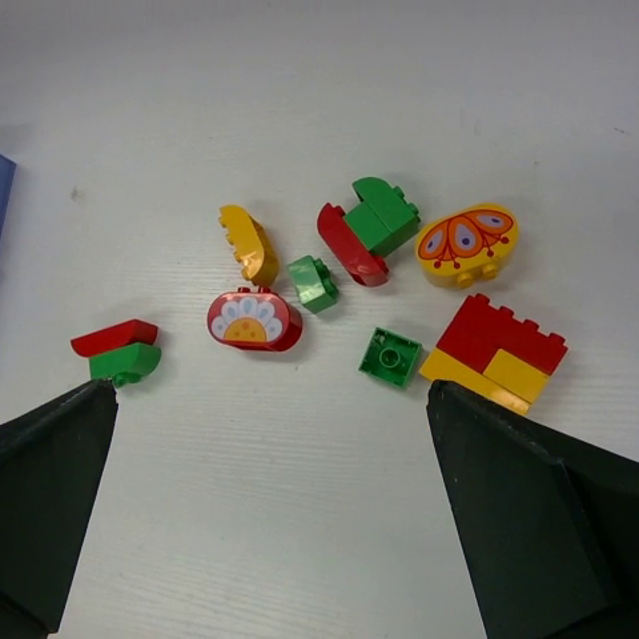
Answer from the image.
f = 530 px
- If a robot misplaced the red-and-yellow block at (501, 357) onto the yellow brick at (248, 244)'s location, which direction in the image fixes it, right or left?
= right
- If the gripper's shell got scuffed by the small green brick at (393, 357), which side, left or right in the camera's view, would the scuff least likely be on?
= left
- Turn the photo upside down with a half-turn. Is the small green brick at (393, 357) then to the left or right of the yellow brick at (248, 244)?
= left
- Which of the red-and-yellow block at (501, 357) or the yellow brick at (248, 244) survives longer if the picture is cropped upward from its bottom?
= the yellow brick
